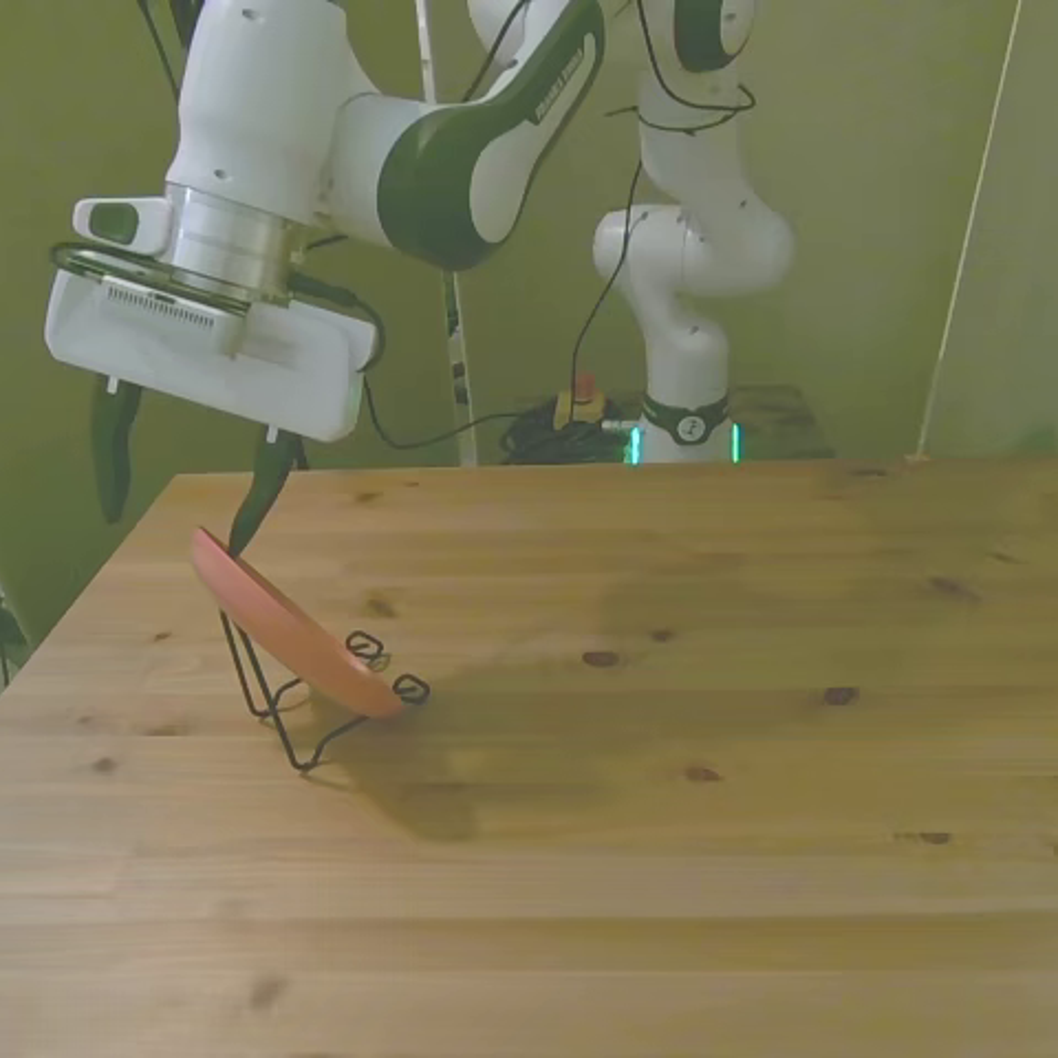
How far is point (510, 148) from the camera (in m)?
0.543
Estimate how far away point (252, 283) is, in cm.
51.3
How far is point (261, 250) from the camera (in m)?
0.509
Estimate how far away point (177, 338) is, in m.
0.536
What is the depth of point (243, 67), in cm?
47.5
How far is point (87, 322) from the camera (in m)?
0.537
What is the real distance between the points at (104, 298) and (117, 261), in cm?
3.1
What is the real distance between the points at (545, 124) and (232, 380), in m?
0.272
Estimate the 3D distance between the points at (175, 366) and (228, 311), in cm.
5.0
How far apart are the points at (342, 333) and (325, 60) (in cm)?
15.6
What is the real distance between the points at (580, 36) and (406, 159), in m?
0.184
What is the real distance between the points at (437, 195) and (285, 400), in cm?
15.8
